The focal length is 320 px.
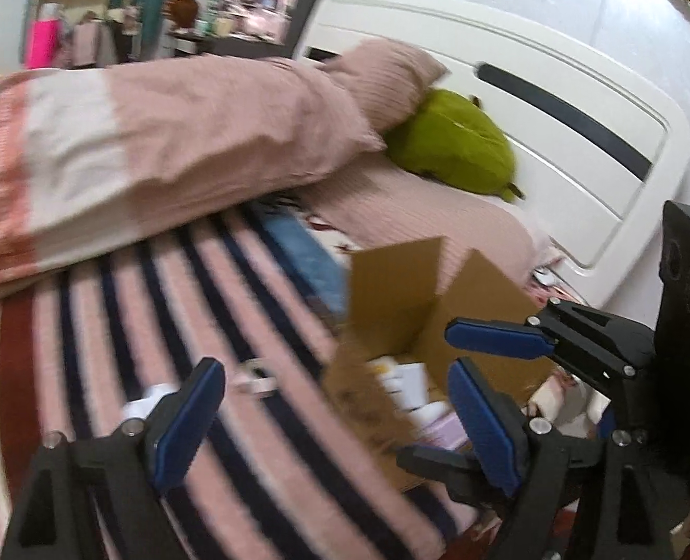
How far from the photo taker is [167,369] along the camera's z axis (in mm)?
302

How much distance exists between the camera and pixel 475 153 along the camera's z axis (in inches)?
23.83

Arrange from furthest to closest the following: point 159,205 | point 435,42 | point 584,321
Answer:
point 435,42, point 159,205, point 584,321

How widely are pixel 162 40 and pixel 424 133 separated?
2501 mm

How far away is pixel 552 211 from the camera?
645mm

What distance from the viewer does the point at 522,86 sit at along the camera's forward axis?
61.1cm

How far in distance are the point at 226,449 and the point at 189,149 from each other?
396 millimetres

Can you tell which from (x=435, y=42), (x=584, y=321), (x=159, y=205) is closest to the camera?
(x=584, y=321)

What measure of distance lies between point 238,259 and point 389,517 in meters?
0.400

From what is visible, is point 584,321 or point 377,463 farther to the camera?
point 377,463

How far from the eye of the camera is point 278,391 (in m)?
0.329

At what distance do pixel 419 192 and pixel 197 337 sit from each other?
50.1 cm

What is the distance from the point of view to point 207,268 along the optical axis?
435 mm

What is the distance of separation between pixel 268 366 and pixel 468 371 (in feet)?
0.897

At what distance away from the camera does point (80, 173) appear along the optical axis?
0.301 metres

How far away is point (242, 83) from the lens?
449 mm

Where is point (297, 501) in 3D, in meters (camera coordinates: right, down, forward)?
(-0.042, 0.206, 0.243)

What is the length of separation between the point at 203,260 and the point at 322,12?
50.18 inches

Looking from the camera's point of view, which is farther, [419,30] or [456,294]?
[419,30]

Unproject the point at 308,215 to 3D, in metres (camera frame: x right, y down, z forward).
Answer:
(-0.069, -0.122, 0.600)

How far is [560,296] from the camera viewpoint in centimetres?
59.9

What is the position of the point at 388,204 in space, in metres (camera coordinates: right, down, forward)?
(0.079, -0.136, 0.564)

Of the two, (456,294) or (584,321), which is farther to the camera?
(456,294)
